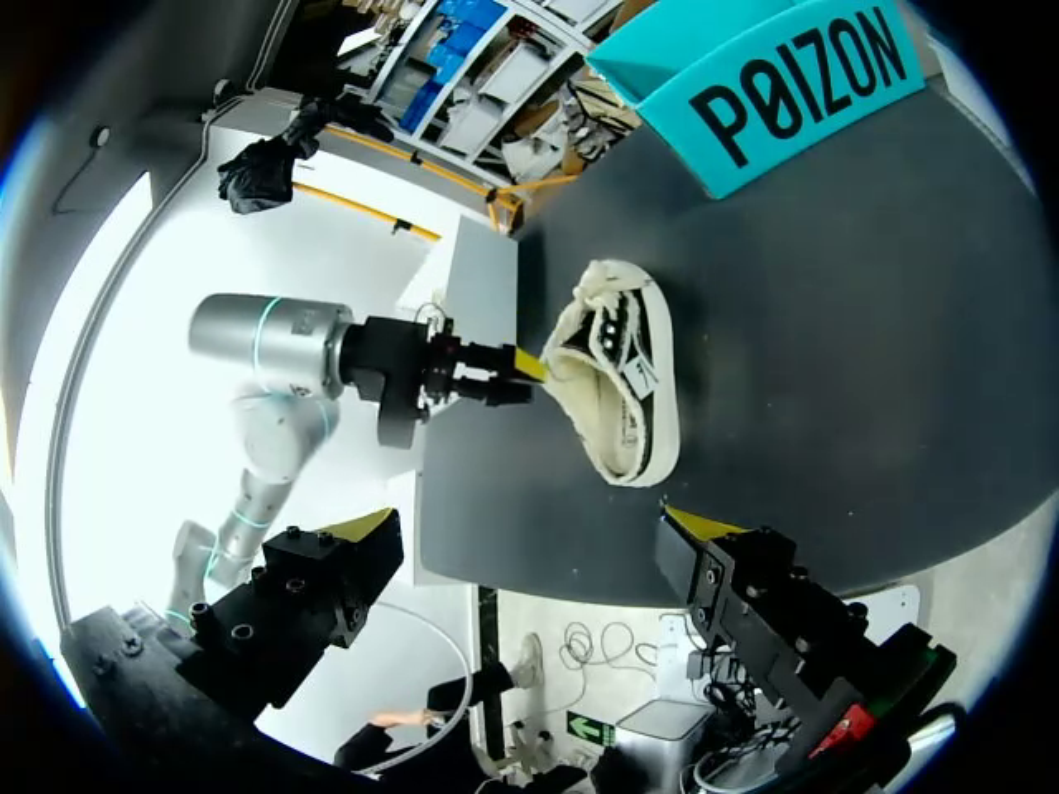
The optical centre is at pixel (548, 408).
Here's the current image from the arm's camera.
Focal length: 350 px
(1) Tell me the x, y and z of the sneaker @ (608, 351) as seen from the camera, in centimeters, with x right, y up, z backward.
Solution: (6.4, 3.5, -28.9)
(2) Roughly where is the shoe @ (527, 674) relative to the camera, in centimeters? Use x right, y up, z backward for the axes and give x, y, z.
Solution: (-2.6, -134.7, -127.3)
